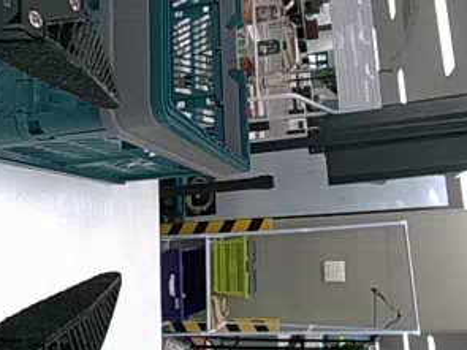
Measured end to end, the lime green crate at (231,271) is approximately 12.5 inches.
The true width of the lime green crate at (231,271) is 7.5 inches.
